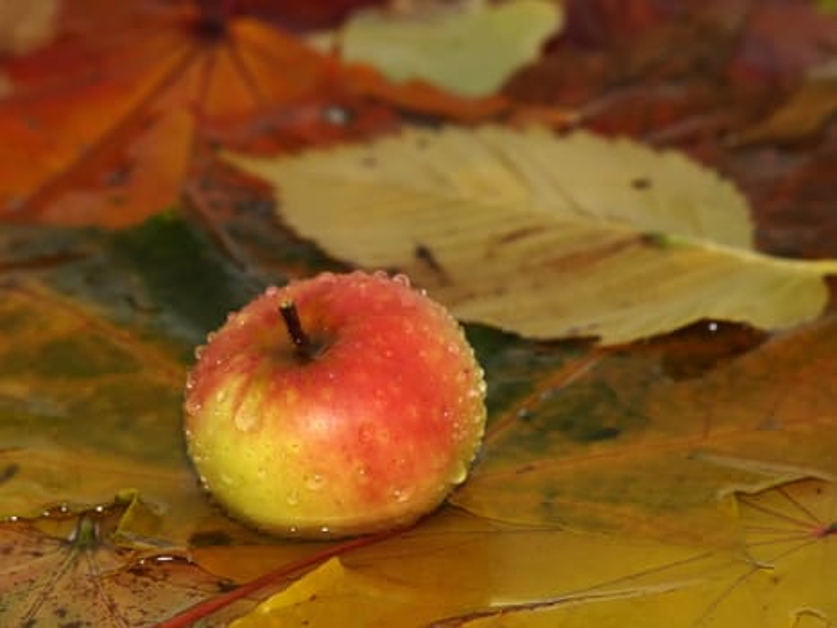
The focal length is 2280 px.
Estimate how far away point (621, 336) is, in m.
0.39
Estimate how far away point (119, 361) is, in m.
0.40
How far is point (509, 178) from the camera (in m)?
0.45
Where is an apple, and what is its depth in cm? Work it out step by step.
Position in the image: (336, 408)
Opposite edges: (189, 436), (483, 379)
Size in the image = sqrt((483 - 189)**2 + (436 - 379)**2) = 299 px
Physical size ~ 4.6 cm
Distance = focal length * physical size / size in the image = 2280 * 4.6 / 299 = 35.1 cm
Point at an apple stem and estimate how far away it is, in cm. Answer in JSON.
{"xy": [296, 331], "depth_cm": 35.1}
